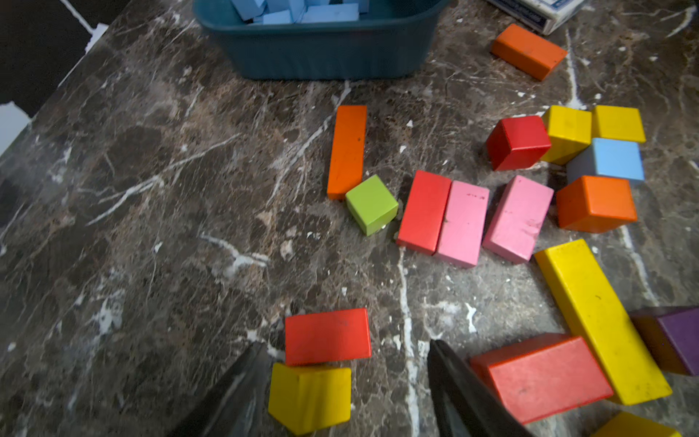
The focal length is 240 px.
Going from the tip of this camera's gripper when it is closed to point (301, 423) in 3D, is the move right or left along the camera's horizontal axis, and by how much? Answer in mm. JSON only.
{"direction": "left", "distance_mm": 25}

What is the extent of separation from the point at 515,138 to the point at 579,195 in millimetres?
58

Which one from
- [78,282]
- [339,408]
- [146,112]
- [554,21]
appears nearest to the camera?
[339,408]

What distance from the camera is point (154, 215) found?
0.236m

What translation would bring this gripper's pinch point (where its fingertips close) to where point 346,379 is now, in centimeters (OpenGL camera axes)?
(0.2, -5.8, -7.4)

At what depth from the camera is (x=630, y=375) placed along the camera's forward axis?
0.479 ft

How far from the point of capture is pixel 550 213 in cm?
19.8

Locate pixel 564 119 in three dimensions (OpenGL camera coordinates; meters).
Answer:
(0.174, 0.067, -0.192)

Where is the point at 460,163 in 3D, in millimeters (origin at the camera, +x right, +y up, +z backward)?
(106, 41, -222)

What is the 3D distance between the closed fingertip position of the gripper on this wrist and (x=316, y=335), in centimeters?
8.4

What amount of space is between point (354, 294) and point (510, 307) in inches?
4.50

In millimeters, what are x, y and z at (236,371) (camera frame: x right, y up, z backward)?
(-33, -46, -76)

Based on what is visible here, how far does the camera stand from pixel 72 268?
225 millimetres

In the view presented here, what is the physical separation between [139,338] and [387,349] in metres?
0.197

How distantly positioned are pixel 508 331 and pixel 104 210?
0.370 m

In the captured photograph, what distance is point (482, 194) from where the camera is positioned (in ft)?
0.638

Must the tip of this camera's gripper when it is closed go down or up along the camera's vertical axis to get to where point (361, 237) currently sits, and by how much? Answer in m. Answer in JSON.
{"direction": "up", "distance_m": 0.030}

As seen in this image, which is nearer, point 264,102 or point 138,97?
point 264,102

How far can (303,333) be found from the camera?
6.80 inches

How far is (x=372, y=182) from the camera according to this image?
19.1cm

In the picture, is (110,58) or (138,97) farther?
(110,58)

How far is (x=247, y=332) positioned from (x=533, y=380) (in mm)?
190

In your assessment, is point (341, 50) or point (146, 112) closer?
point (341, 50)

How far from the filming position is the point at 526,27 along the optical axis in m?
0.270

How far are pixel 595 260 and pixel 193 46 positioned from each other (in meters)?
0.460

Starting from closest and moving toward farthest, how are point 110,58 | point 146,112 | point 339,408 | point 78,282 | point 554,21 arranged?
point 339,408 → point 78,282 → point 554,21 → point 146,112 → point 110,58

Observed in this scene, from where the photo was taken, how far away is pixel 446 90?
25.2cm
